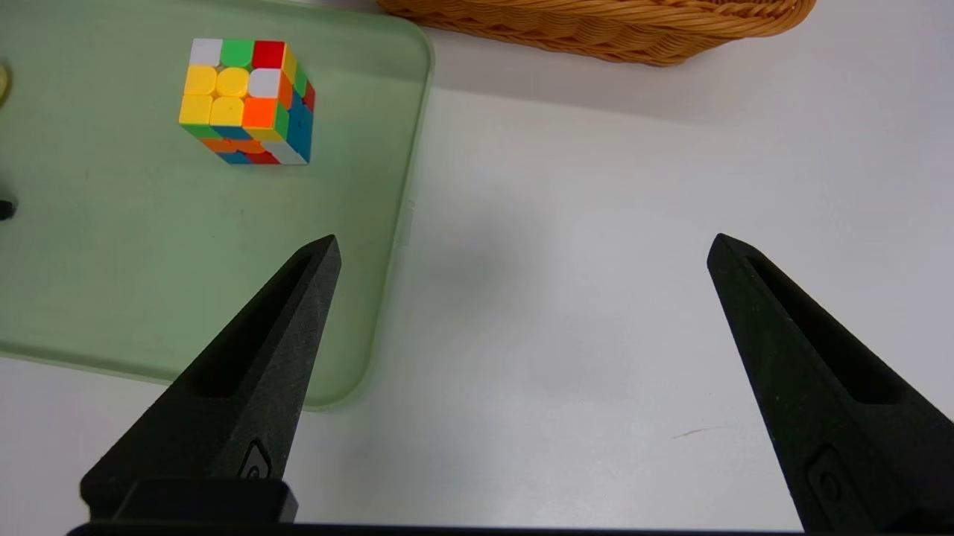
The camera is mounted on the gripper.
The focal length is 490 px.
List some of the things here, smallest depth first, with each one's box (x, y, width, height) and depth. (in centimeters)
rubik's cube: [179, 38, 136, 127], 27.4 cm
green tray: [0, 0, 432, 409], 31.6 cm

